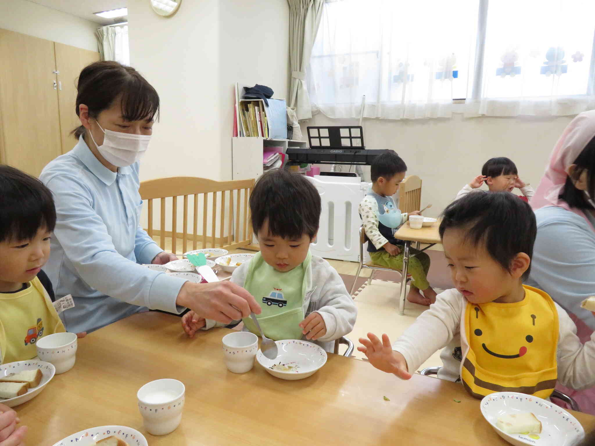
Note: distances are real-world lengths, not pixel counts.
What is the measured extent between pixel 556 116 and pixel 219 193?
3.39 metres

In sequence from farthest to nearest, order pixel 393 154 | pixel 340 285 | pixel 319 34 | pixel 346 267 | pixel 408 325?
pixel 319 34 > pixel 346 267 > pixel 393 154 > pixel 408 325 > pixel 340 285

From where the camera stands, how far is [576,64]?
11.3ft

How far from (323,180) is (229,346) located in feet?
10.7

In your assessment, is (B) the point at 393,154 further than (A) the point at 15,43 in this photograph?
No

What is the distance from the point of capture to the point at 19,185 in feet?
2.81

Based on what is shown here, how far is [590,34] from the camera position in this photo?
3.37 m

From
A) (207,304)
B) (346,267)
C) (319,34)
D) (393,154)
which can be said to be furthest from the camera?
(319,34)

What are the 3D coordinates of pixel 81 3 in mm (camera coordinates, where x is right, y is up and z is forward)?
(-2601, 2640, 4750)

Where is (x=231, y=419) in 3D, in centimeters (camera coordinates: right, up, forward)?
(-11, -33, 66)

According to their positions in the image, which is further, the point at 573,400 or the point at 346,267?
the point at 346,267

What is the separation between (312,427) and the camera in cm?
64

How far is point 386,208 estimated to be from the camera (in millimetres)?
3004

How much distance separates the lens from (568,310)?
1005 millimetres

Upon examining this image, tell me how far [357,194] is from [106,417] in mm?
3249

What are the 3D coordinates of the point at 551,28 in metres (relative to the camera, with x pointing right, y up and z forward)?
(2.25, 1.72, 3.49)

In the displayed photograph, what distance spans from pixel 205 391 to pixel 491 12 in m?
4.23

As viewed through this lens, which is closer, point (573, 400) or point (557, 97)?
point (573, 400)

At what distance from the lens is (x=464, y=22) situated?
3783mm

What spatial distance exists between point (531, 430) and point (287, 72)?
4651 mm

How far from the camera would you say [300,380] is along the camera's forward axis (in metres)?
0.78

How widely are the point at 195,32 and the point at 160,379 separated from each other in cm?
385

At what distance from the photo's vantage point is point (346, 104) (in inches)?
174
